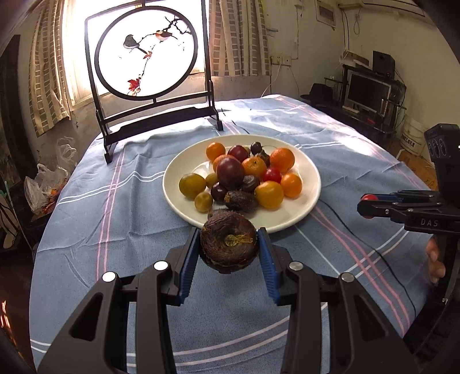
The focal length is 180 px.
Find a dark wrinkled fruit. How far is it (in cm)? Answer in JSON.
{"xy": [229, 236], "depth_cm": 10.9}
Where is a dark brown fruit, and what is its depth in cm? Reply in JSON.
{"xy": [251, 182], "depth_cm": 25.3}
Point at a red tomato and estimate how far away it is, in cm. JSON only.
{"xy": [272, 174], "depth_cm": 26.8}
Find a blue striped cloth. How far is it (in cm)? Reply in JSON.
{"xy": [112, 220], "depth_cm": 24.6}
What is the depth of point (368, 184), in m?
0.27
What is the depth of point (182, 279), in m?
0.07
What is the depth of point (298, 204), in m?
0.25
